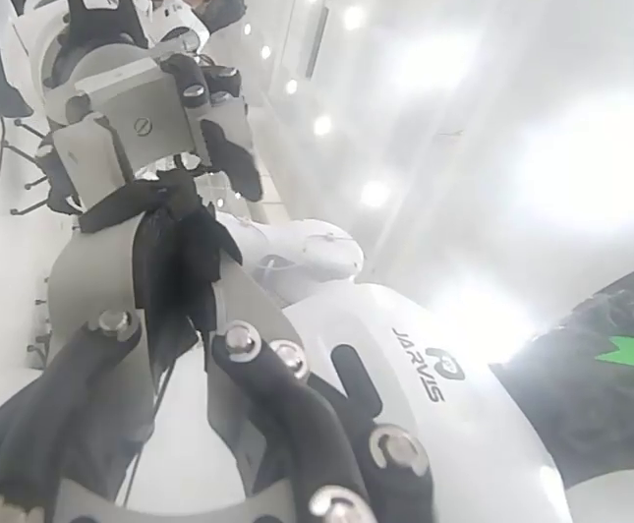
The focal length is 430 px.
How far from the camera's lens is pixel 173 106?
0.174 m

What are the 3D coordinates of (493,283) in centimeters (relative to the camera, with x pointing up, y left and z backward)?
(-18.5, -161.1, -517.2)

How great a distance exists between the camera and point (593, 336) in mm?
559

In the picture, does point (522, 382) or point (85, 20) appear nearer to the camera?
point (85, 20)

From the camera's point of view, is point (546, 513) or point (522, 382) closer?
point (546, 513)

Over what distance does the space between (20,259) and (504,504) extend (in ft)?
11.799

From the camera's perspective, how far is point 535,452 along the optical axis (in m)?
0.454

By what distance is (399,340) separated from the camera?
0.443 m

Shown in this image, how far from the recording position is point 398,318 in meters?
0.478

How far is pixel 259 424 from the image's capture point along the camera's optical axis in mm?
80

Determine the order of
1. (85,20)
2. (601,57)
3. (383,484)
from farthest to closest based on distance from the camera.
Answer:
1. (601,57)
2. (85,20)
3. (383,484)

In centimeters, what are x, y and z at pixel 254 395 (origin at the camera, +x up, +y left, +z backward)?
(-2.4, 1.2, -8.0)

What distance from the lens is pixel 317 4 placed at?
6.539 metres

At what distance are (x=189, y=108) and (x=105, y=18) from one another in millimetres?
88

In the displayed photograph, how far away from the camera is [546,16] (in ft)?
14.545

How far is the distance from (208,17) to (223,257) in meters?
2.720

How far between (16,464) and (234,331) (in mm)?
46
